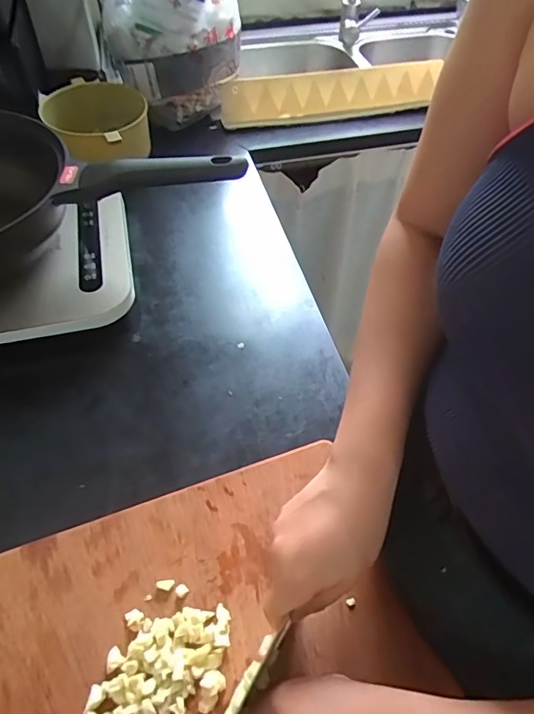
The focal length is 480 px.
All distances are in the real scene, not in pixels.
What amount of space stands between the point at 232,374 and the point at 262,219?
30.6 cm

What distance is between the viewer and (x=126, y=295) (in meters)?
0.581

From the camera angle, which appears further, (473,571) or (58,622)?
(58,622)

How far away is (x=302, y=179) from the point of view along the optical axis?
98.8cm

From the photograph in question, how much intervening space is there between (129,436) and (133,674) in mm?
218

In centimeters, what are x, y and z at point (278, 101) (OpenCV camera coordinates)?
(2.2, -49.0, 91.5)

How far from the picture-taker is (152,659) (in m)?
0.360

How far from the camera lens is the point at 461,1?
3.985 feet

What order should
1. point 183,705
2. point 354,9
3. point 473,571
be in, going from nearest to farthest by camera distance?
point 473,571
point 183,705
point 354,9

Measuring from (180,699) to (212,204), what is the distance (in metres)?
0.636

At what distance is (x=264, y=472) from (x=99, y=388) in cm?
22.3

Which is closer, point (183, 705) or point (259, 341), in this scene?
point (183, 705)

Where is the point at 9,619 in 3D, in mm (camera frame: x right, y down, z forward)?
(-200, 204, 381)

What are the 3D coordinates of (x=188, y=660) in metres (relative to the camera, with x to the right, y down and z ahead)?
(-0.057, 0.223, 0.359)

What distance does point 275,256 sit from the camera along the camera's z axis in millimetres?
706

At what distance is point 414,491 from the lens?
34.3cm

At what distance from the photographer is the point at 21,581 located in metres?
0.400

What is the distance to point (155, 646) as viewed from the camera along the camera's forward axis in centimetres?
36.4

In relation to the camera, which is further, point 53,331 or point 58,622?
point 53,331

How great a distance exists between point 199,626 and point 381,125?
0.907 meters

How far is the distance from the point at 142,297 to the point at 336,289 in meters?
0.699

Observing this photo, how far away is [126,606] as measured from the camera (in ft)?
1.276

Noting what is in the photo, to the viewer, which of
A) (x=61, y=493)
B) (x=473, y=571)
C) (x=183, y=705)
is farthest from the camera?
(x=61, y=493)
